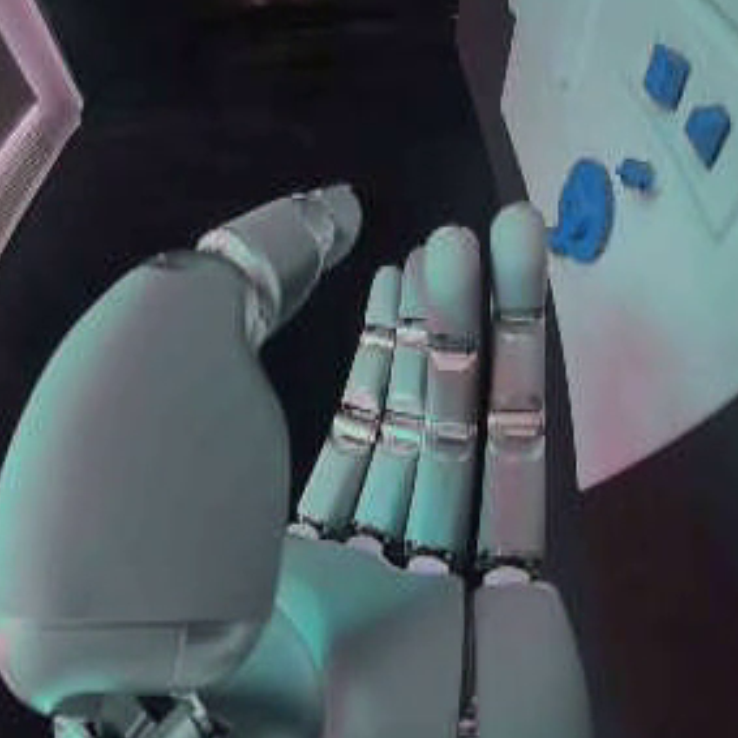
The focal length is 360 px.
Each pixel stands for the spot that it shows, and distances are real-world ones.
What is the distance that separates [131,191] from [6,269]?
2.142 feet

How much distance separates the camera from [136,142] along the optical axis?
0.982 m

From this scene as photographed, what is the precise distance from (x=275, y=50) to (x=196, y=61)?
0.349 m

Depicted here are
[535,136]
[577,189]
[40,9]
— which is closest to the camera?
[577,189]

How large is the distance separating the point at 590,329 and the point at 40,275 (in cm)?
141.8

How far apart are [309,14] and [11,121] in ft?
4.294

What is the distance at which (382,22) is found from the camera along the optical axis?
2.938 ft

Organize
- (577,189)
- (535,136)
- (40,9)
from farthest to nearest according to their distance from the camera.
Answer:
(40,9), (535,136), (577,189)

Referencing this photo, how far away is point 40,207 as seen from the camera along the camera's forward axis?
3.095 feet

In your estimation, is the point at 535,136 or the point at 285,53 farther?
the point at 285,53

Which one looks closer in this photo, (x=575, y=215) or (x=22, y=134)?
(x=575, y=215)

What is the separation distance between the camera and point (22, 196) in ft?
2.964

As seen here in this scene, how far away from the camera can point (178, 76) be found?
1.084 m

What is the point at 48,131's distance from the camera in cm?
96.6

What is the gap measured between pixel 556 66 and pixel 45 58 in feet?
6.357

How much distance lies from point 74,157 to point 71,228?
1.380 feet

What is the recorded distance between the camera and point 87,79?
1084mm

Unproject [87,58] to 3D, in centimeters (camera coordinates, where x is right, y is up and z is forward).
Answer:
(-123.6, 117.1, 100.7)

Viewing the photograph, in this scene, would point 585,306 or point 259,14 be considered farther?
point 259,14

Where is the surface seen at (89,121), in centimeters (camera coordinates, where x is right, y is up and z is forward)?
(-123.5, 92.4, 110.1)

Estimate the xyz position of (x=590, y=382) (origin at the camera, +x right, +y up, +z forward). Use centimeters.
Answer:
(17.0, -1.0, 24.9)

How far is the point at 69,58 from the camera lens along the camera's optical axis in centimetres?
99.2

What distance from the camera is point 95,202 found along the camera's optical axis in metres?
0.908
